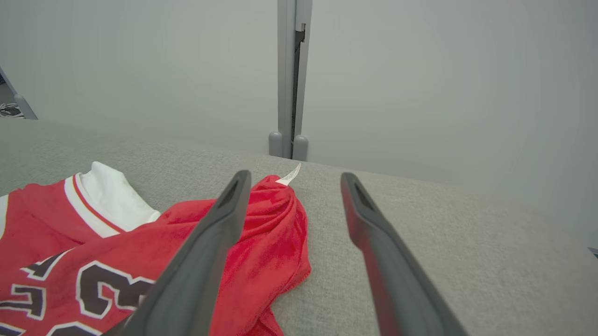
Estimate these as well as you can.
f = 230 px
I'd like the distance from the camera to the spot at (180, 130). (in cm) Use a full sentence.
The depth at the spot at (180, 130) is 67.1 centimeters.
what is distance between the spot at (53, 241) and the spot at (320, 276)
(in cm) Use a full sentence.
The segment joining the spot at (53, 241) and the spot at (320, 276) has a length of 24.2 centimeters.
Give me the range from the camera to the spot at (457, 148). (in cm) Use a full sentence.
The distance between the lens and the spot at (457, 148) is 53.9 centimeters.
